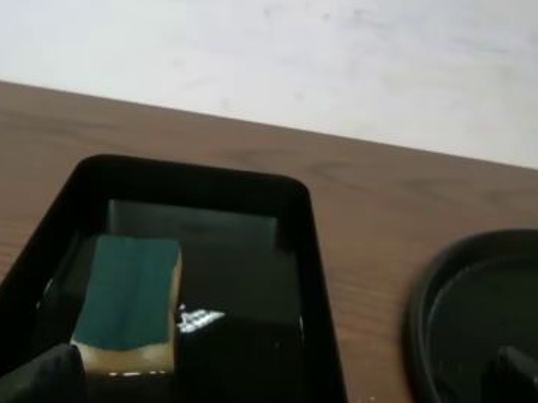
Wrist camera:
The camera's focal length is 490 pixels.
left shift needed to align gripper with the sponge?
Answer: yes
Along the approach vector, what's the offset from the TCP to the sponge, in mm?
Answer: 142 mm
